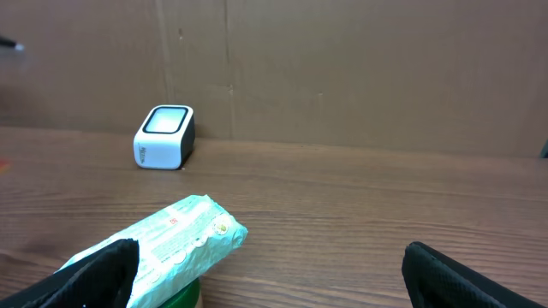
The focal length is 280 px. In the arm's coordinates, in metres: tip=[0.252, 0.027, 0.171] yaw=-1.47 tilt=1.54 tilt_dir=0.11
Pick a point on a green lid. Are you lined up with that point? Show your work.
Green lid: pixel (191, 291)
Going straight down, the gripper lands: below the picture
Offset right in the picture ~ -0.058 m
Offset up in the picture ~ 0.066 m
Picture right, in the arm's axes = (cos(yaw), sin(yaw)) = (cos(-1.47), sin(-1.47)) = (0.101, -0.995)
Picture up, in the arm's axes = (-sin(yaw), cos(yaw)) = (0.995, 0.101)
Move = offset right * picture right + offset up * picture up = -0.058 * (0.101, -0.995) + 0.066 * (0.995, 0.101) = (0.060, 0.064) m
Target = tip + move = (0.252, 0.027) + (0.060, 0.064) = (0.312, 0.091) m
Distance to move = sqrt(0.060**2 + 0.064**2) = 0.088 m
Lined up (within 0.02 m)? 0.088 >= 0.02, so no
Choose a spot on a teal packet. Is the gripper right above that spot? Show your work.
Teal packet: pixel (191, 233)
Going straight down, the gripper lands: below the picture
Offset right in the picture ~ -0.059 m
Offset up in the picture ~ 0.086 m
Picture right, in the arm's axes = (cos(yaw), sin(yaw)) = (cos(-1.47), sin(-1.47)) = (0.101, -0.995)
Picture up, in the arm's axes = (-sin(yaw), cos(yaw)) = (0.995, 0.101)
Move = offset right * picture right + offset up * picture up = -0.059 * (0.101, -0.995) + 0.086 * (0.995, 0.101) = (0.080, 0.067) m
Target = tip + move = (0.252, 0.027) + (0.080, 0.067) = (0.332, 0.094) m
Distance to move = sqrt(0.080**2 + 0.067**2) = 0.104 m
Lined up (within 0.02 m)? 0.104 >= 0.02, so no
